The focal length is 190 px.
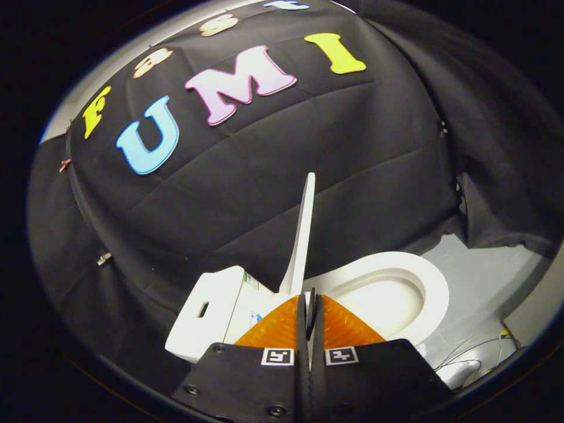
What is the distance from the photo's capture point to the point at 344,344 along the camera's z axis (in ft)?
0.217

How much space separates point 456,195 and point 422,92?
670mm

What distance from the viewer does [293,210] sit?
738 mm

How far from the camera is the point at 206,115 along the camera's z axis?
0.598m

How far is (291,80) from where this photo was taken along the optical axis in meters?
0.552

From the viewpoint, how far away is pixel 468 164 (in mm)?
584

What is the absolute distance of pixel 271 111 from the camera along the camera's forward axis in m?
0.605

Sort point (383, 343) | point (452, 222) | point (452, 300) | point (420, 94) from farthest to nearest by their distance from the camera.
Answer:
point (452, 222)
point (420, 94)
point (452, 300)
point (383, 343)

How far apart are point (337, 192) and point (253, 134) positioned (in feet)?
1.309

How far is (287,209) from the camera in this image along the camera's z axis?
0.735 m

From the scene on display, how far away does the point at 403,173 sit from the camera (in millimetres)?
694

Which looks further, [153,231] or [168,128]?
[153,231]

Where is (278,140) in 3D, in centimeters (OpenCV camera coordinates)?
(-2.1, -29.0, 64.5)

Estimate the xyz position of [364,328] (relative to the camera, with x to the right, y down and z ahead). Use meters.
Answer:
(0.041, 0.071, 0.076)

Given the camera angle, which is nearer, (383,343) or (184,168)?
(383,343)

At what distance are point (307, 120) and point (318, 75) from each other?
0.228 meters

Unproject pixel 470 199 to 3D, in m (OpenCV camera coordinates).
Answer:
(0.997, -0.095, 0.665)

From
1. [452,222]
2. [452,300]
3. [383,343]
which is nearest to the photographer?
[383,343]

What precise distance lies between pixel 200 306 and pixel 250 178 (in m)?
0.511

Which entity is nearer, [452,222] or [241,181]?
[241,181]

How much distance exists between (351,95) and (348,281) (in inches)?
30.15

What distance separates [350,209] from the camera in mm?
747

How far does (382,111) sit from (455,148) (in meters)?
0.452
